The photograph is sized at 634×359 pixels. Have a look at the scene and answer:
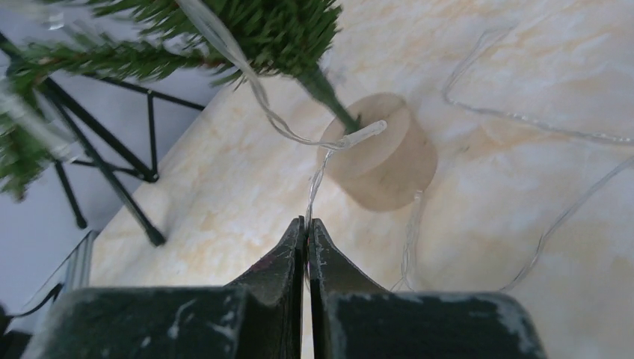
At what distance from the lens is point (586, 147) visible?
0.176 metres

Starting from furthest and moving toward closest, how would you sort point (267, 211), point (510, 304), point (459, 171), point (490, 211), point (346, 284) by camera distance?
1. point (267, 211)
2. point (459, 171)
3. point (490, 211)
4. point (346, 284)
5. point (510, 304)

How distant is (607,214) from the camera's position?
0.154 m

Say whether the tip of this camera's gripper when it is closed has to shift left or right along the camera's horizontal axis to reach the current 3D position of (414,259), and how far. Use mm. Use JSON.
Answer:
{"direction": "right", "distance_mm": 65}

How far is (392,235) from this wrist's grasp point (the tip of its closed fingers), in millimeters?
93

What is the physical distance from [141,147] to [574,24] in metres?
0.680

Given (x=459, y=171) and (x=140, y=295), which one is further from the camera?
(x=459, y=171)

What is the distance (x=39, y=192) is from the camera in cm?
60.8

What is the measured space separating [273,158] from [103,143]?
418 mm

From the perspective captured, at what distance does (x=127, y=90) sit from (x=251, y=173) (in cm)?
37.9

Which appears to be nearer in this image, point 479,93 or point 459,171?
point 459,171

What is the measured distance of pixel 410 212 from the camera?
224 mm

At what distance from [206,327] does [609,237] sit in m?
0.188

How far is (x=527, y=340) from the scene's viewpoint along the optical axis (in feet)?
0.103

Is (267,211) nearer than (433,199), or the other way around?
(433,199)

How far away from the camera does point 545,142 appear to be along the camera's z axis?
0.627 ft

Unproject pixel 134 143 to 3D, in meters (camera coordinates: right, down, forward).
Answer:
(-0.361, -0.076, 0.637)

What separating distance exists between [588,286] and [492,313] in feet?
0.512

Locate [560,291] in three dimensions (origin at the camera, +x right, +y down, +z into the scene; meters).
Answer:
(0.114, 0.051, 0.149)

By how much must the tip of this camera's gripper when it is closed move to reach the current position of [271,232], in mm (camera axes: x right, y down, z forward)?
(-39, 27, 156)

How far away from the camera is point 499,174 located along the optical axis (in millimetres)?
199

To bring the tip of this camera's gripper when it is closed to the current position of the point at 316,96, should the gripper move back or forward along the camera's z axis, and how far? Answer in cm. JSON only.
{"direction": "forward", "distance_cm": 4.0}

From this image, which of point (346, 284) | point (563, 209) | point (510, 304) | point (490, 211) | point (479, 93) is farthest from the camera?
point (479, 93)

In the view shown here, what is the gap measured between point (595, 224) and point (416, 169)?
9.6 centimetres

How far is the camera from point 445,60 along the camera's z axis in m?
0.286

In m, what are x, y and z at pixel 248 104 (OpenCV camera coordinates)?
(-0.110, -0.124, 0.518)

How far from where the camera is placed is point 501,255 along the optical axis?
173 millimetres
